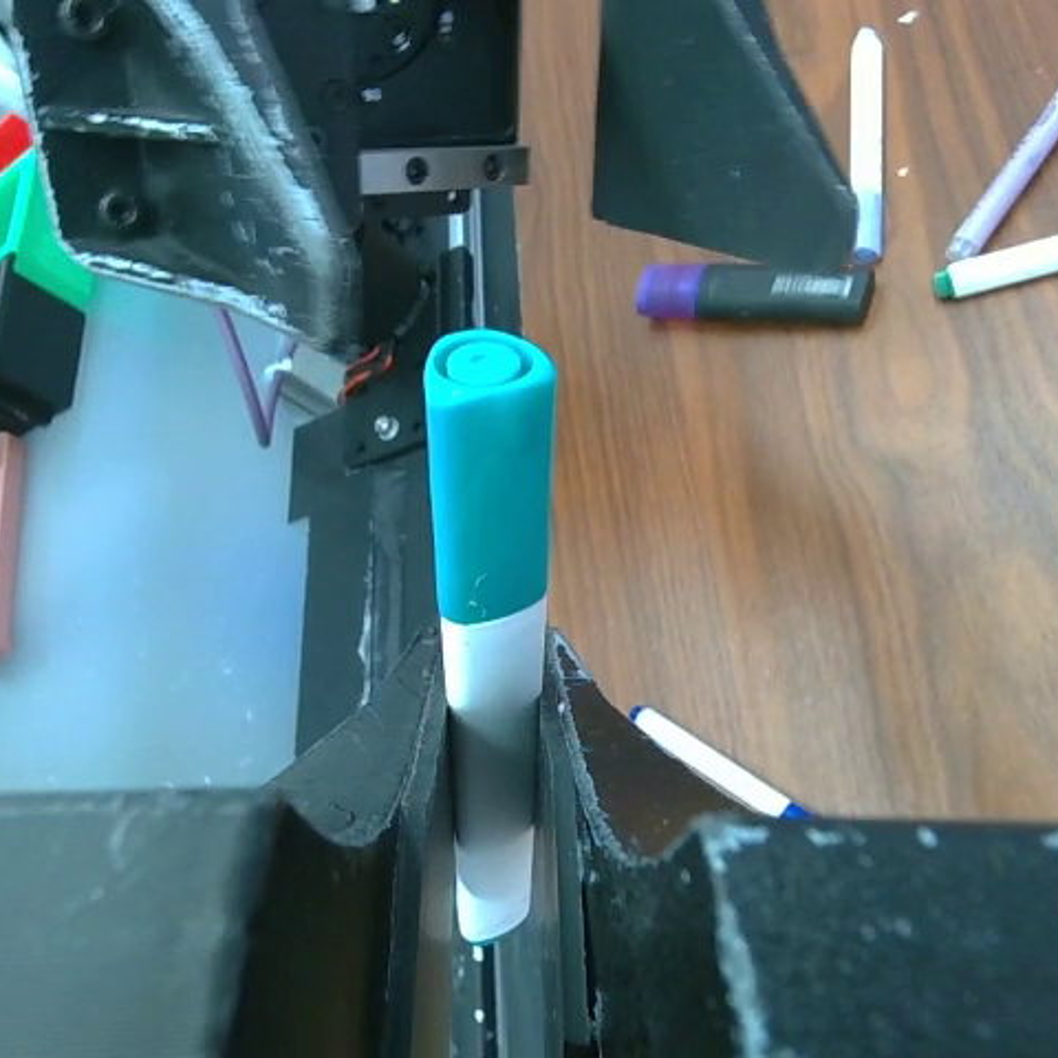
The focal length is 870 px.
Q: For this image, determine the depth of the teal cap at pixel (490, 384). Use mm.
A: 76 millimetres or so.
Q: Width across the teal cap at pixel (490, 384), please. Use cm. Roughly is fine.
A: My estimate is 1 centimetre.
